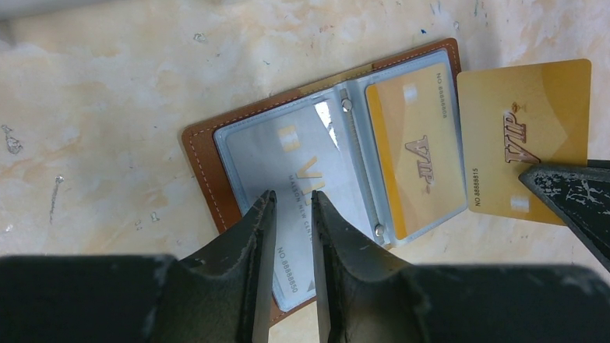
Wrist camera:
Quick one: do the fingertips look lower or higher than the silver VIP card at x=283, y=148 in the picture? In the picture, the fingertips appear lower than the silver VIP card at x=283, y=148.
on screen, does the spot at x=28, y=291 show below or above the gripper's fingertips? In the picture, the spot at x=28, y=291 is below the gripper's fingertips.
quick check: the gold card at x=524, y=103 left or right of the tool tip For the gold card at x=524, y=103, it's right.
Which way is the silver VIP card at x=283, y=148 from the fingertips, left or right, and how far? It's 0.4 cm to the left.
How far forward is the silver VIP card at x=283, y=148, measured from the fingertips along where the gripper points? Approximately 2.1 cm.
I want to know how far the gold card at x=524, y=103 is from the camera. Depth: 16.2 cm.
